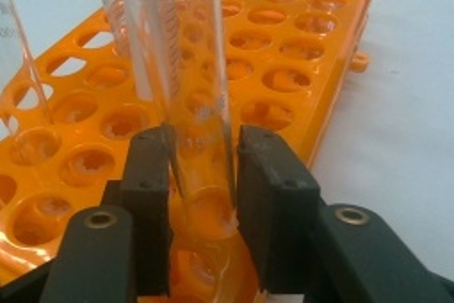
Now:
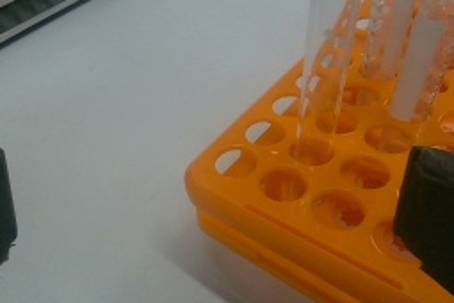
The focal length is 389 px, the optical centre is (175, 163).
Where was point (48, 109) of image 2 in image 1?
out of view
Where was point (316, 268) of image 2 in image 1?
hidden
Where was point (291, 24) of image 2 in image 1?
[100, 6]
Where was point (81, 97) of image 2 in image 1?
out of view
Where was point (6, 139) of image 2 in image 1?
out of view
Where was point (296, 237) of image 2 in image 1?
out of view
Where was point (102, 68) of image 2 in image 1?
out of view
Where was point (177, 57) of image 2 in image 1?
out of view
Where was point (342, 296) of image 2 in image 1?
out of view
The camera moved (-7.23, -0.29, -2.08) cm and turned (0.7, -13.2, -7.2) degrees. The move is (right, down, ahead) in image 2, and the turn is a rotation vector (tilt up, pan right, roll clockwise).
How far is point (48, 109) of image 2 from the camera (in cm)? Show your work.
Match in image 1: out of view, so can't triangulate
Depth ≈ 30.1 cm
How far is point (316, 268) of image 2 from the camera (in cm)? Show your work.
Match in image 1: hidden, so can't triangulate
Depth ≈ 13.3 cm
